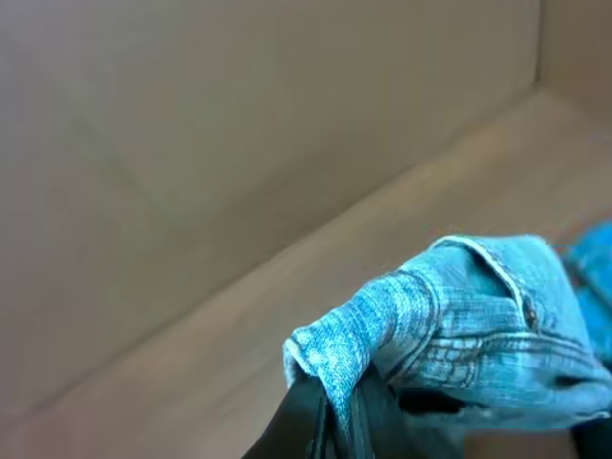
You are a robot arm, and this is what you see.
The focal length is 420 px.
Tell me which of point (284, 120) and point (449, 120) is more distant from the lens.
point (449, 120)
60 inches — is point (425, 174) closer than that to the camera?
Yes
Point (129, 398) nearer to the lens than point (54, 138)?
No
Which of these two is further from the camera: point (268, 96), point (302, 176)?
point (302, 176)
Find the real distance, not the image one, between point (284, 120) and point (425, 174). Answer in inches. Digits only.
11.3
